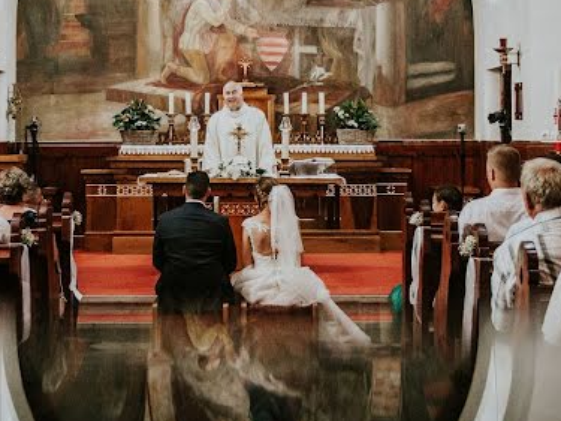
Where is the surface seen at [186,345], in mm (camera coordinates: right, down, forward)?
(-397, 564, 5283)

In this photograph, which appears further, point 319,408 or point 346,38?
point 346,38

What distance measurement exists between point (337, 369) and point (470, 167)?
40.4 ft

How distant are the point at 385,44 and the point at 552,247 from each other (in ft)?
38.4

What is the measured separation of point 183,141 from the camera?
1745 cm

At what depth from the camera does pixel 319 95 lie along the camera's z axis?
17118mm

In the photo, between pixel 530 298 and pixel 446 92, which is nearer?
pixel 530 298

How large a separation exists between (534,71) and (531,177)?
9.36 meters

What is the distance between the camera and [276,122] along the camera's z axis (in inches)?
682

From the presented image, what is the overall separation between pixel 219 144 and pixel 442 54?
4.93 meters

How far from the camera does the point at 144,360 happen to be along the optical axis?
481cm

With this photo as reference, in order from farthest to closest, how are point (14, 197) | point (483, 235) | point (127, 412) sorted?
1. point (14, 197)
2. point (483, 235)
3. point (127, 412)

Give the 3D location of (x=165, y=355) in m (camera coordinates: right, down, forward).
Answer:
(-0.45, 0.57, 4.92)

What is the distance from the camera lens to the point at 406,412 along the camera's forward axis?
383 centimetres

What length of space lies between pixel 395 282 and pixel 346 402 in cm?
777

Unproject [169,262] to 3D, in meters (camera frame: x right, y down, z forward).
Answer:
(-0.70, 0.33, 7.92)

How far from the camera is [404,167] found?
16.8m

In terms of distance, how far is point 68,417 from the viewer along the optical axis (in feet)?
12.1

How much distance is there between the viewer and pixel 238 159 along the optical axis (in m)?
12.3

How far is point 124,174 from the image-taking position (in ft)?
49.1

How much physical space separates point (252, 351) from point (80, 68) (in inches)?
512

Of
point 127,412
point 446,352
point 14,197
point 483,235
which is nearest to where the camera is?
point 127,412

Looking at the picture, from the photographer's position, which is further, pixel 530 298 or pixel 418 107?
pixel 418 107
